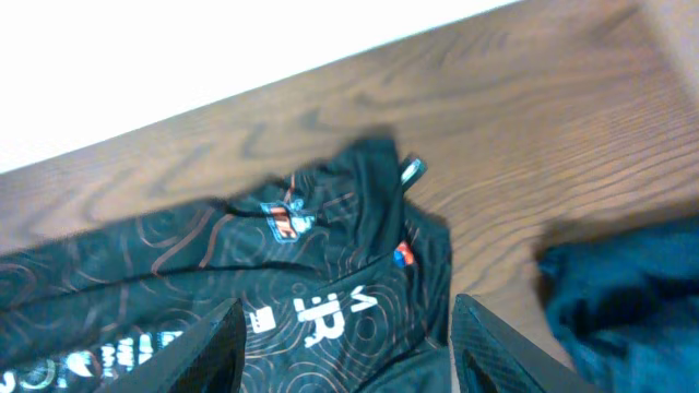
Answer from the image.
The distance between the lens and the fabric at (285, 249) is 441 mm.
The side of the gripper that the fabric at (285, 249) is on is the left.
